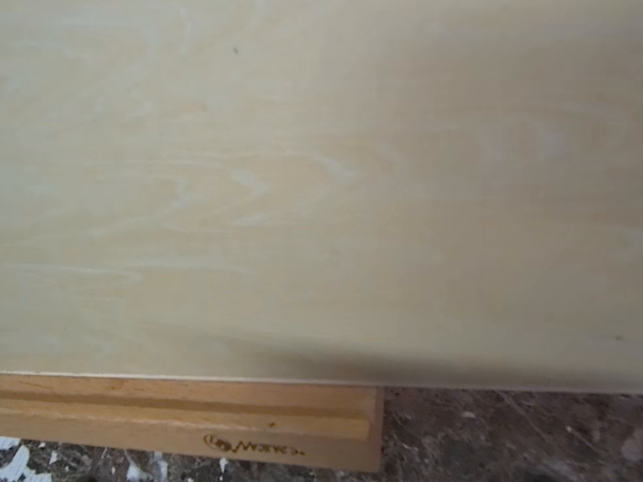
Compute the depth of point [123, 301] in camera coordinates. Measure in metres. The distance between the lens and point [123, 301] is 0.154 m.
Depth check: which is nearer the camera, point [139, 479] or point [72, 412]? When point [139, 479] and point [72, 412] are compared by distance to the camera, the closer is point [72, 412].
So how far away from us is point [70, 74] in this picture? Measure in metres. By my estimate, point [70, 74] is 0.102 m from the camera.
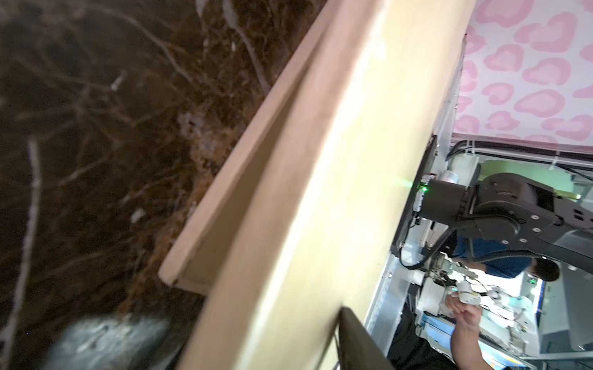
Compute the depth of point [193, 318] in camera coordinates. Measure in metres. The distance between the lens and point [193, 318] is 0.090 m.
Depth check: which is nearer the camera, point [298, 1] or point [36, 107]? When point [298, 1] and point [36, 107] are compared by distance to the camera, the closer is point [36, 107].
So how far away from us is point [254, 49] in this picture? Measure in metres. By my estimate, point [254, 49] is 0.082 m from the camera.
